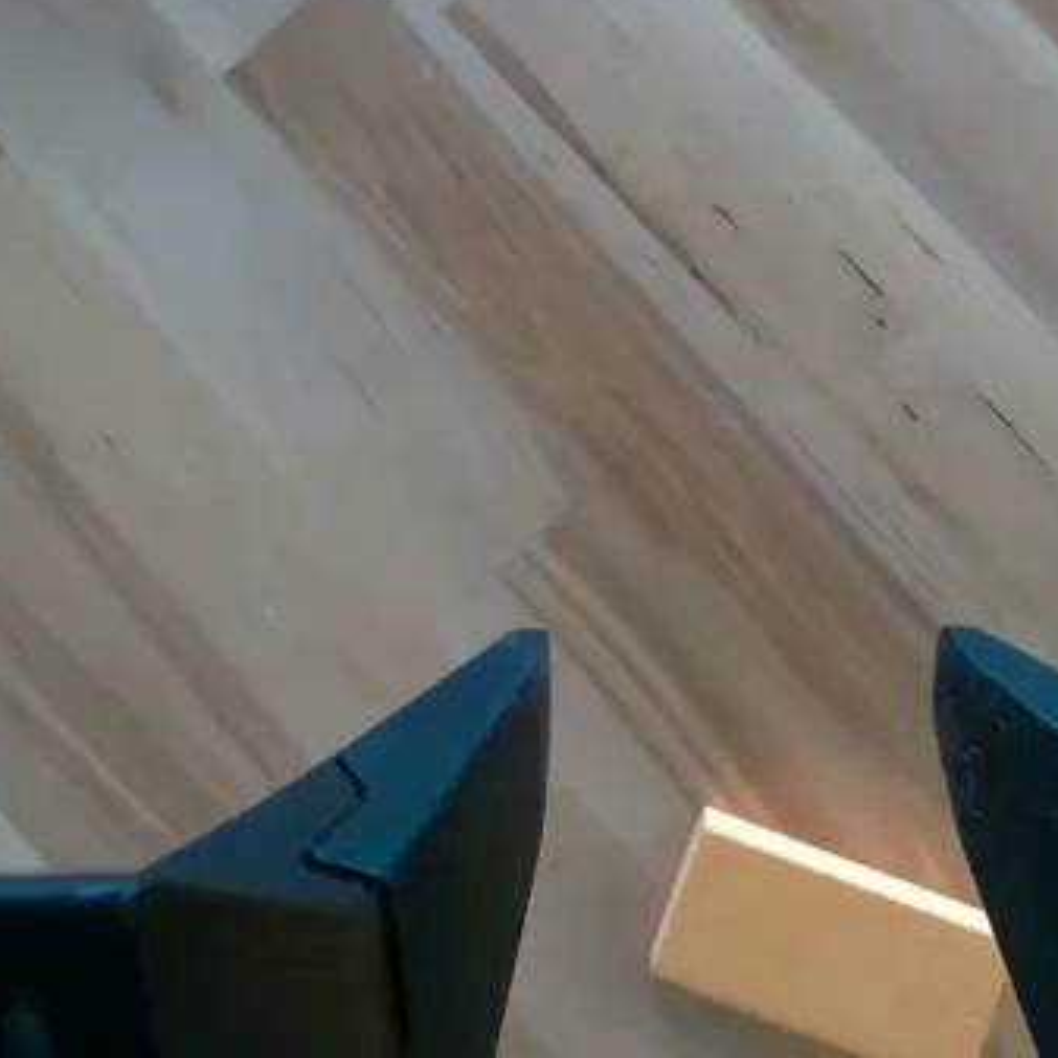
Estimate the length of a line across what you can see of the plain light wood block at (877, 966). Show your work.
Actual span: about 6.1 cm
Opposite edges: (676, 890), (993, 1010)
Apparent span = sqrt((993 - 676)^2 + (1010 - 890)^2) = 339 px
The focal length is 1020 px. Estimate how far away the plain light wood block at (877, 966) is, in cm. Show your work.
Depth = focal length * actual span / apparent span = 1020 * 6.1 / 339 = 18.4 cm
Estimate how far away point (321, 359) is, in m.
0.211
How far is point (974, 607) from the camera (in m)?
0.206
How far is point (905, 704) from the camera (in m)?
0.204
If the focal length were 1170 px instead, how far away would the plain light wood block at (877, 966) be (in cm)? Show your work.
Depth = focal length * actual span / apparent span = 1170 * 6.1 / 339 = 21.1 cm
